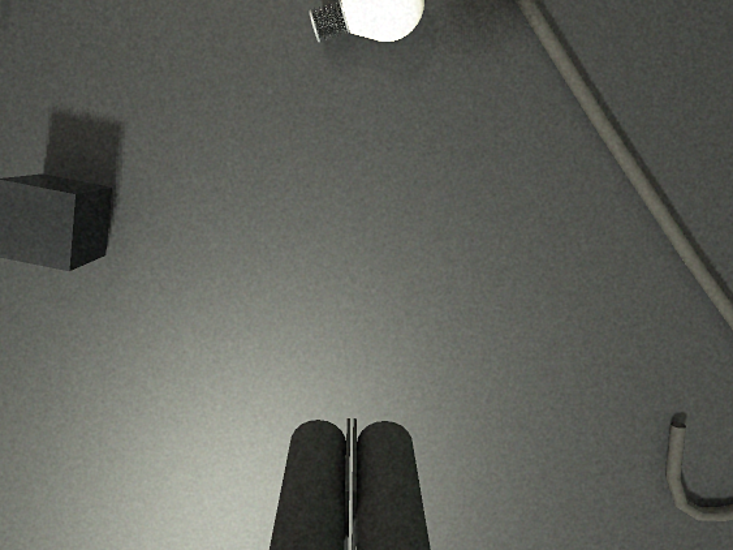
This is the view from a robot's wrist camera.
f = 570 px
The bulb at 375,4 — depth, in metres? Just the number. 0.189
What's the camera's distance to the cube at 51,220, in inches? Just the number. 8.1
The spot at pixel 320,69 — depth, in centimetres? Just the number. 21.8
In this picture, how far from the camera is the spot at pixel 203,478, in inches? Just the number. 10.3
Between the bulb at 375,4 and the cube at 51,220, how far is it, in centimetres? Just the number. 13.8
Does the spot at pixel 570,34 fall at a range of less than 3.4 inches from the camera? No.
